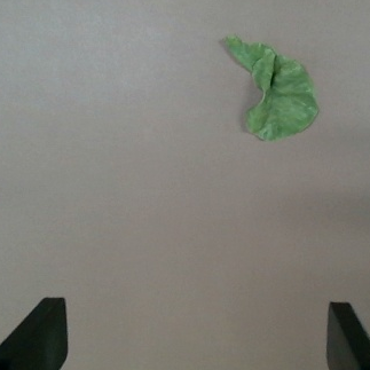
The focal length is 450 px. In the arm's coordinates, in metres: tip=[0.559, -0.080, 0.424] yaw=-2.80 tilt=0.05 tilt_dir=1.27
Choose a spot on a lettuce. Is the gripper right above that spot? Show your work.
Lettuce: pixel (277, 91)
Spot straight below the gripper: (227, 162)
Gap right in the image ≈ 0.065 m
Gap up in the image ≈ 0.093 m
Image right, in the arm's axes = (cos(yaw), sin(yaw)) = (cos(-2.80), sin(-2.80)) = (-0.942, -0.335)
Image up, in the arm's axes = (-sin(yaw), cos(yaw)) = (0.335, -0.942)
Move = gap right × image right + gap up × image up = 0.065 × (-0.942, -0.335) + 0.093 × (0.335, -0.942) = (-0.030, -0.109) m
Target = tip + move = (0.559, -0.080) + (-0.030, -0.109) = (0.529, -0.189) m
Length of the move = √((-0.030)² + (-0.109)²) = 0.113 m
Lined up (within 0.02 m)? 0.113 ≥ 0.02, so no
